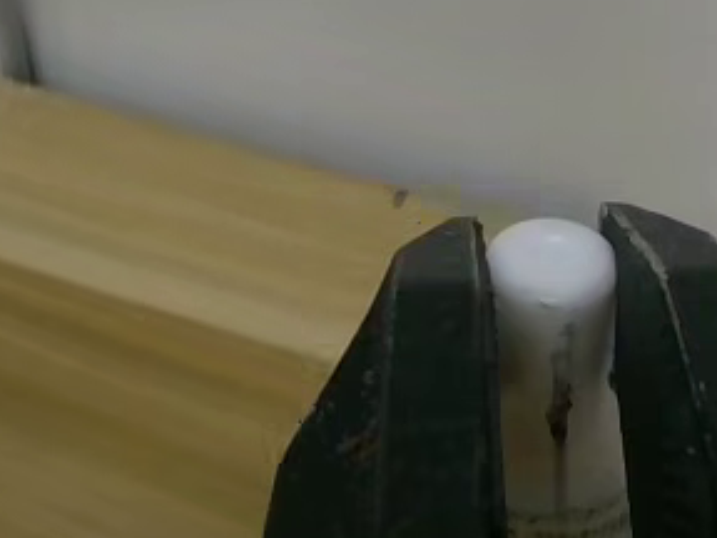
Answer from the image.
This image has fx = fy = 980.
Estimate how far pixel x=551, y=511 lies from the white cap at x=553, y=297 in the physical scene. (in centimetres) 2 centimetres
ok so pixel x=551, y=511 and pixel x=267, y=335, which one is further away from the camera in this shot pixel x=267, y=335
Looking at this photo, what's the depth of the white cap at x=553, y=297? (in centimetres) 9 centimetres
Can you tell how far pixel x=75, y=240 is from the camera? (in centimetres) 21 centimetres
